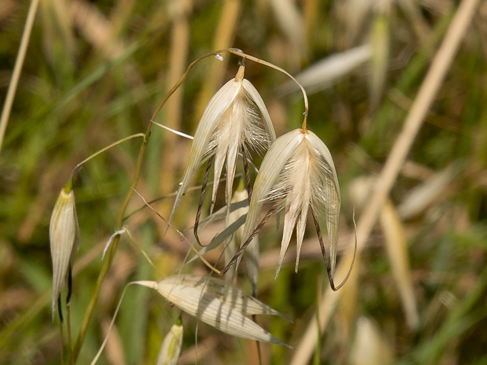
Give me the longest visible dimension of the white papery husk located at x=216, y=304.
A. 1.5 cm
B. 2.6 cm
B
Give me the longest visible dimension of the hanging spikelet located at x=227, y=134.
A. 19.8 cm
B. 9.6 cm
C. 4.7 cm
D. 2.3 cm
D
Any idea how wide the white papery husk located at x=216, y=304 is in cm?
0.7 cm
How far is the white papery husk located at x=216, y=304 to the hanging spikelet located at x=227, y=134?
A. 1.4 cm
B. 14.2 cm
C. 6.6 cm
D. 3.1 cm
D
